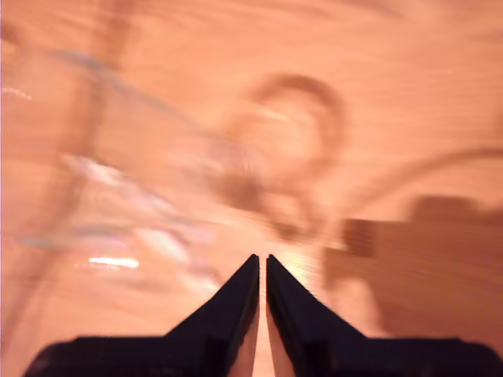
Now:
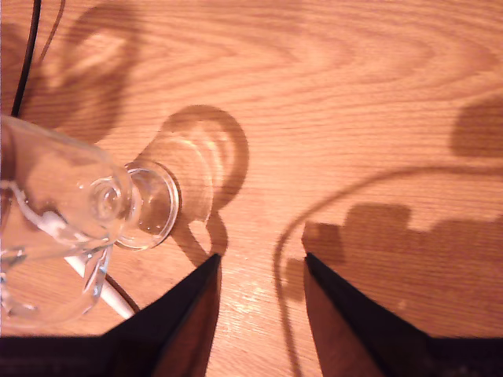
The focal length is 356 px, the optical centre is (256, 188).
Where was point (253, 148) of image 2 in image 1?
[355, 118]
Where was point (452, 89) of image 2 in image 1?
out of view
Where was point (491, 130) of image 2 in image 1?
out of view
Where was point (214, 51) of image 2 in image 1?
[308, 16]
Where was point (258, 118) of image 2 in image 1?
[360, 85]
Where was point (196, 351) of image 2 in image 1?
on the gripper
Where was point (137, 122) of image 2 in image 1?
[226, 97]
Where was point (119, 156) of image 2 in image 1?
[209, 134]
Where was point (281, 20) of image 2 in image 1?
out of view
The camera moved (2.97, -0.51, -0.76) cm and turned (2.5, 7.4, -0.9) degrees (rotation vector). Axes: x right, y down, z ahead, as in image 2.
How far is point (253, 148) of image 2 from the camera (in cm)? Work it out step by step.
In image 1: (355, 118)
Lens distortion: small
Without the rotation = (355, 118) rotated by (-2.5, -7.4, 0.9) degrees = (307, 137)
Disparity in x = 307 − 253 = 54 px
Pixels from centre = 307 − 256 = 51 px
Depth = (focal length × move right − pixels from centre × move ahead) / disparity = (356 × 2.97 − 51 × (-0.76)) / 54 = (1057.32 − (-38.76)) / 54 = 1096.08 / 54 = 20.3 cm
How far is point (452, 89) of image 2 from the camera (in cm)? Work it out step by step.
In image 1: out of view, so can't triangulate
Depth ≈ 17.6 cm
